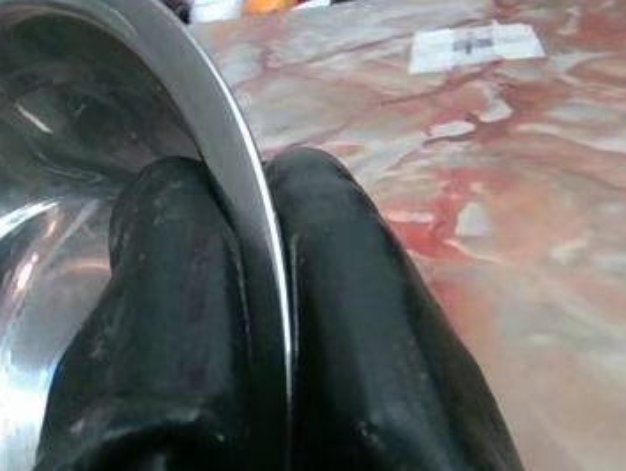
<question>Give me the direct distance from the point at [577, 452] to the point at [550, 271]. Report lengths in cm. Roughly is fine.</question>
<answer>11 centimeters</answer>
<question>distance from camera to the point at [82, 252] in cm? Roughly is fine.</question>
<answer>15 centimeters</answer>
<question>Relative to the camera, is the point at [430, 61] farther off than the point at [572, 215]? True or false?</question>
<answer>true</answer>
<question>I'd like the distance from the camera to the point at [577, 452]. Report lengths in cm. Roughly is fine.</question>
<answer>24 centimeters</answer>
